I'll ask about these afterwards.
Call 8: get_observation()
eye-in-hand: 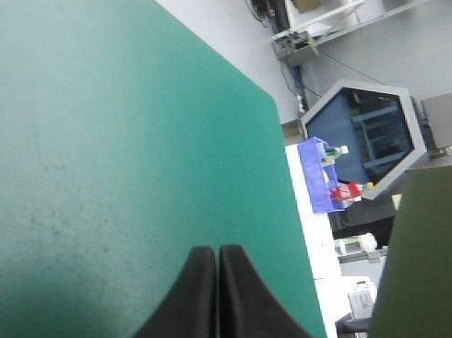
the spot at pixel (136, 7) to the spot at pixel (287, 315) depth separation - 459 millimetres
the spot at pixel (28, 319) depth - 310 millimetres
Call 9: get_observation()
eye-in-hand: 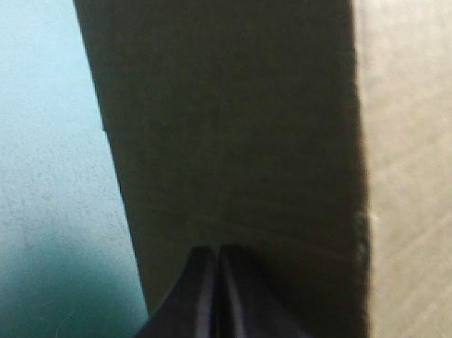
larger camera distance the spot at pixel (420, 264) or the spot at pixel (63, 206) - The spot at pixel (63, 206)
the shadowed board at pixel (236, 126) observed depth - 106 millimetres
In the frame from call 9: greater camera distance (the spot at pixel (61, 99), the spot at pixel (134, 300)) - The spot at pixel (61, 99)
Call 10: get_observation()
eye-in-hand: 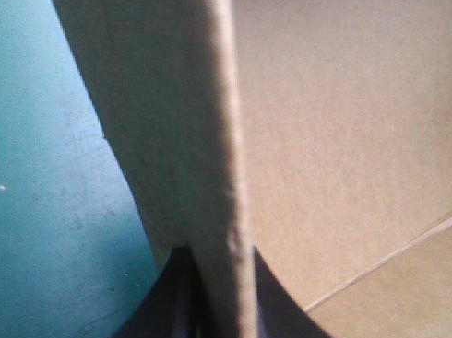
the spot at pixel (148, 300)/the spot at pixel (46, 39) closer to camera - The spot at pixel (148, 300)
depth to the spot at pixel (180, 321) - 81 millimetres
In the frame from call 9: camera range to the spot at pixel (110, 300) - 409 millimetres
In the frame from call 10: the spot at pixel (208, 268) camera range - 96 millimetres
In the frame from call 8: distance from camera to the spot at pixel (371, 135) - 4101 millimetres
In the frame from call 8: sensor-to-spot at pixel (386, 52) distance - 5303 millimetres
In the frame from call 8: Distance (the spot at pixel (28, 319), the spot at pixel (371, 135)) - 4071 millimetres
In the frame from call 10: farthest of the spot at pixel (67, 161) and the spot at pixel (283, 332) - The spot at pixel (67, 161)
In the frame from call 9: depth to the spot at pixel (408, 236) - 95 millimetres
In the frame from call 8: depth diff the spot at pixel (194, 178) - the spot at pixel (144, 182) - 97 millimetres
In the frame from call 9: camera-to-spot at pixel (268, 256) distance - 110 millimetres
